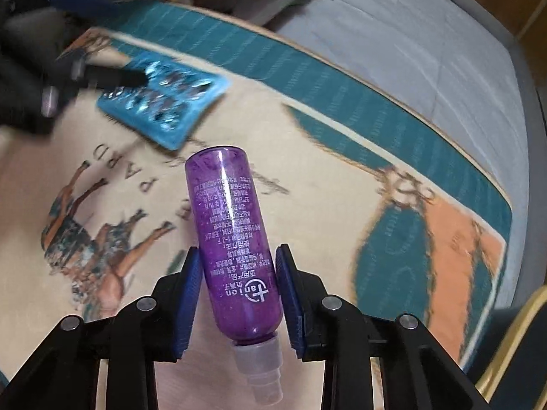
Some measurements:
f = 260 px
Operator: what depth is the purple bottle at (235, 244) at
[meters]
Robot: Somewhere near 0.106 m.
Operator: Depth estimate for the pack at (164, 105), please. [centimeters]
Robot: Approximately 17.5 cm.
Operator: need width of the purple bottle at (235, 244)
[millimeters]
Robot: Maybe 29 mm.
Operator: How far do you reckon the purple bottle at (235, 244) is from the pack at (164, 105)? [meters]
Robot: 0.121 m or so.
